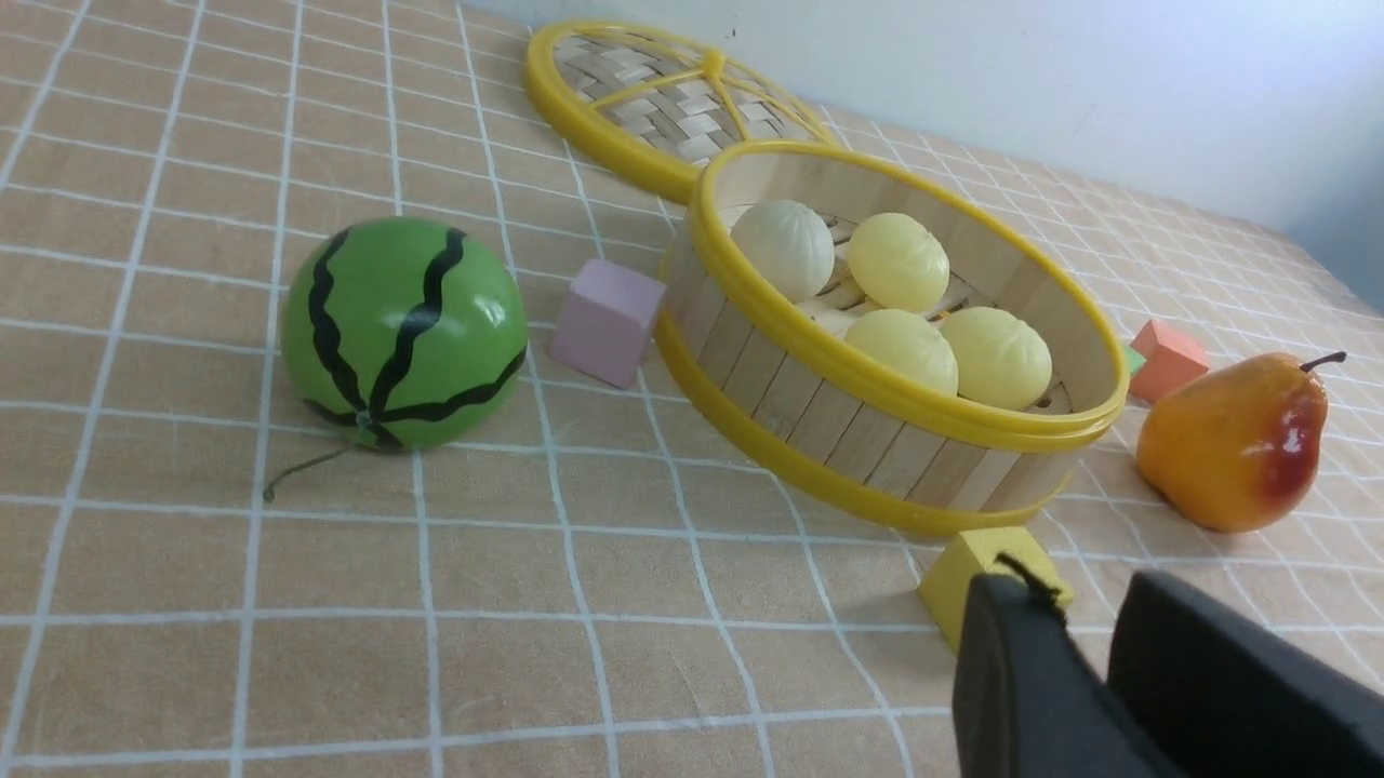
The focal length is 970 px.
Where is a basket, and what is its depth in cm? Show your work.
Pixel: (930, 463)
Edge pixels: (678, 236), (1081, 450)
Span in the image = √((1081 - 678)² + (450 - 236)²) = 456 px
Actual span ≈ 19.2 cm
Depth = focal length × actual span / span in the image = 970 × 19.2 / 456 = 40.8 cm
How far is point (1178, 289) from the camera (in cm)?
80.1
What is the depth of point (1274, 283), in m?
0.928
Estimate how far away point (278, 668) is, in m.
0.257
